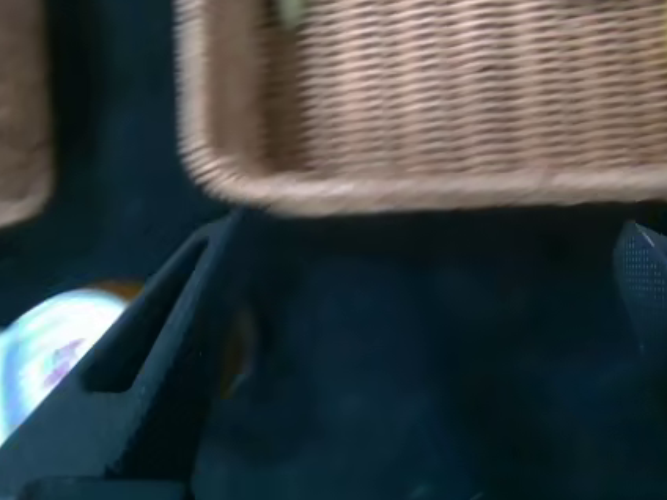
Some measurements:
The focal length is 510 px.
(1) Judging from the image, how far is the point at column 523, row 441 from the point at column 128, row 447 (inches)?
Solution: 8.5
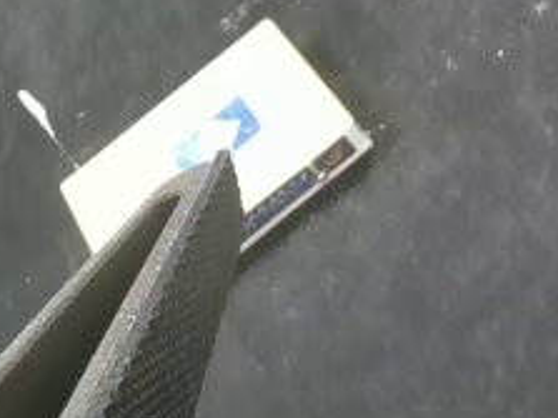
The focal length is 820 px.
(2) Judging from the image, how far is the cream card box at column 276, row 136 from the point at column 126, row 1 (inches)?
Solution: 5.2
